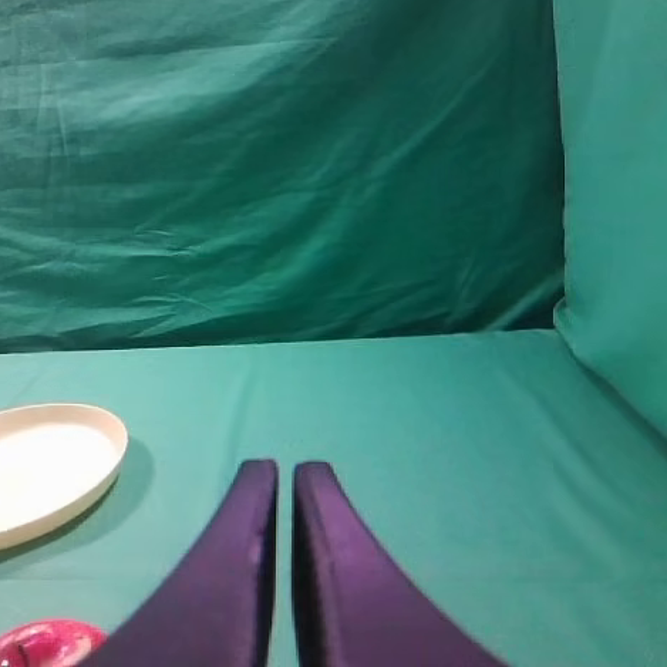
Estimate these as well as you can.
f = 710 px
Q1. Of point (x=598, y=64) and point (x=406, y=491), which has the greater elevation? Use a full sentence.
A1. Of point (x=598, y=64) and point (x=406, y=491), point (x=598, y=64) is higher.

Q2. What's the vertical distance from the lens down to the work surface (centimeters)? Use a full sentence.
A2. The lens's height over the work surface is 30.5 cm.

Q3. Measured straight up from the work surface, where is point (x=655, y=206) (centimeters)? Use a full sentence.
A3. Point (x=655, y=206) is 16.7 cm above the work surface.

